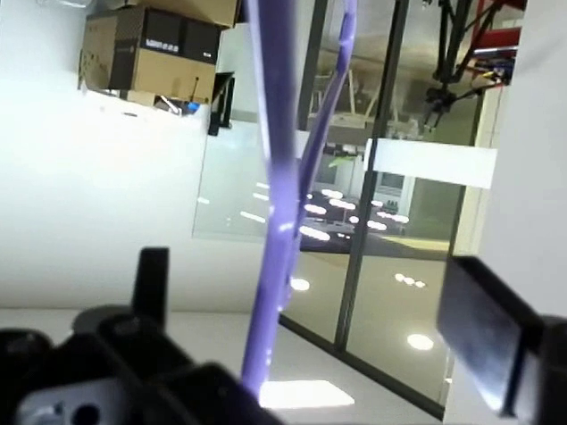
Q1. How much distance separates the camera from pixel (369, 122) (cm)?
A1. 454.3 centimetres

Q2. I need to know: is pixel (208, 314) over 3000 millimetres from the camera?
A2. Yes

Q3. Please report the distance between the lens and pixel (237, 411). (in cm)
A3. 9.1 centimetres

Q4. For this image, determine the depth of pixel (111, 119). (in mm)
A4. 4221 millimetres

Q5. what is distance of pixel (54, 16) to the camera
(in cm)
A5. 394.7 centimetres

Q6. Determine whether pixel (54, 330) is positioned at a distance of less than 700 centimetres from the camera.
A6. Yes

